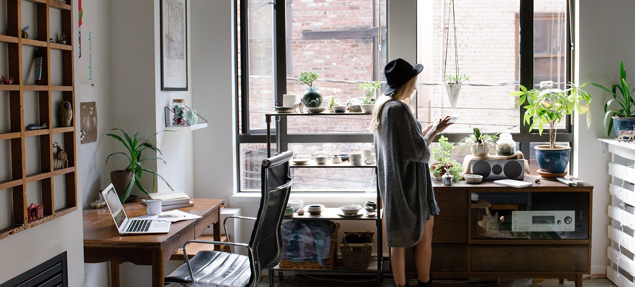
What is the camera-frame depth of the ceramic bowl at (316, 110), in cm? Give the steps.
Opposite edges: (305, 109), (326, 109)
Physical size across the line of sight ≈ 14.4 cm
Apparent size = 326 − 305 = 21 px
Focal length ≈ 490 px
Distance from the camera = focal length × physical size ÷ apparent size = 490 × 14.4 ÷ 21 = 336.0 cm
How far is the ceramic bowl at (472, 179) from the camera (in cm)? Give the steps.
Opposite edges: (463, 177), (482, 179)
Physical size across the line of sight ≈ 12.9 cm
Apparent size = √((482 − 463)² + (179 − 177)²) = 19 px
Distance from the camera = focal length × physical size ÷ apparent size = 490 × 12.9 ÷ 19 = 332.7 cm
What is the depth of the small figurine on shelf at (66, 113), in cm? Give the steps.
Opposite edges: (65, 100), (65, 126)
Physical size across the line of sight ≈ 10.1 cm
Apparent size = 126 − 100 = 26 px
Distance from the camera = focal length × physical size ÷ apparent size = 490 × 10.1 ÷ 26 = 190.3 cm
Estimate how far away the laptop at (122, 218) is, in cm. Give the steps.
Opposite edges: (103, 190), (168, 232)
Physical size across the line of sight ≈ 39.4 cm
Apparent size = √((168 − 103)² + (232 − 190)²) = 77 px
Distance from the camera = focal length × physical size ÷ apparent size = 490 × 39.4 ÷ 77 = 250.7 cm
